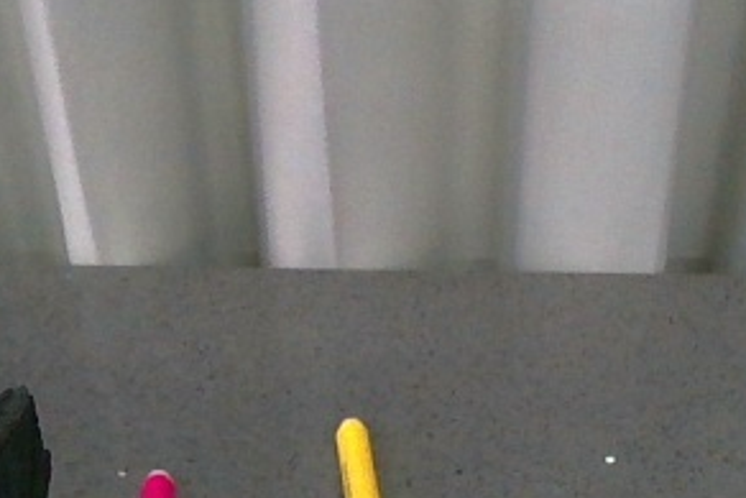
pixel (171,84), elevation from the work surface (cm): 12
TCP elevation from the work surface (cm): 29
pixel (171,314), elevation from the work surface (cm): 0
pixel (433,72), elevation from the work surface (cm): 13
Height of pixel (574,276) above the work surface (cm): 0
